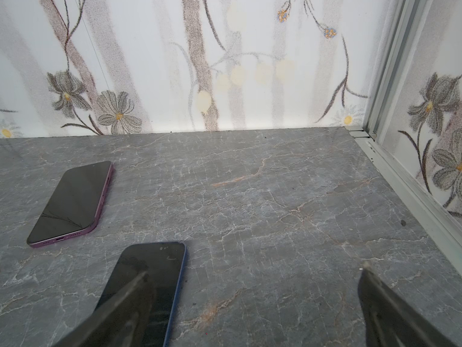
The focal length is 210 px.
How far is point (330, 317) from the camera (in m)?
0.180
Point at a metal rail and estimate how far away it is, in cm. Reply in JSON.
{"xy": [427, 194], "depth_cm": 35.4}
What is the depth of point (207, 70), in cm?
44.1
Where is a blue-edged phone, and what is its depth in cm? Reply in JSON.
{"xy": [160, 269], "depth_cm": 20.8}
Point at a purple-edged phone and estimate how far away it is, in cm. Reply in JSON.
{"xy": [71, 202], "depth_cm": 28.7}
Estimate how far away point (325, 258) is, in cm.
22.2
